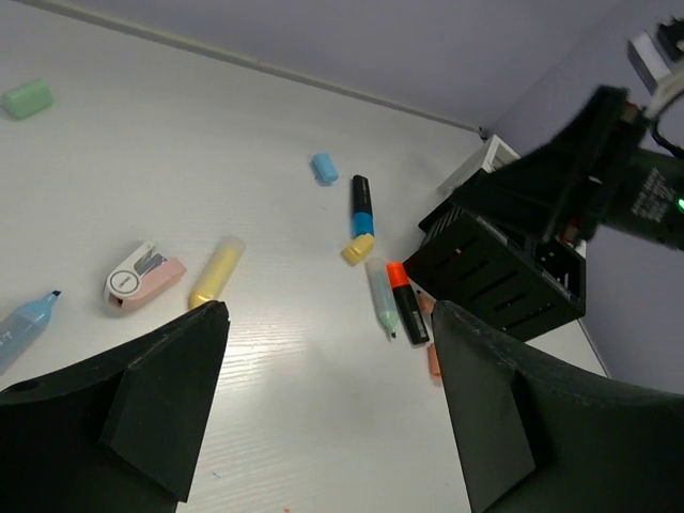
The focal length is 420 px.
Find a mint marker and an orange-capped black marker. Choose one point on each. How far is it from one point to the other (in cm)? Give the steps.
Mint marker: at (381, 300), depth ≈ 49.3 cm
Orange-capped black marker: at (406, 305), depth ≈ 50.6 cm
Offset across the image ≈ 3.3 cm
Depth offset = 50.6 - 49.3 = 1.3 cm
Straight-line distance = √(offset across the image² + depth offset²) = √(3.3² + 1.3²) = 3.5 cm
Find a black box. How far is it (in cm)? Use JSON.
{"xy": [497, 267], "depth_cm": 48.6}
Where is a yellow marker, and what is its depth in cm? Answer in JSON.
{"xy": [216, 271], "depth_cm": 39.9}
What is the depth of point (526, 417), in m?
0.074
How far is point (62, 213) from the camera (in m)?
0.362
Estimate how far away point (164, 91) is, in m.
0.497
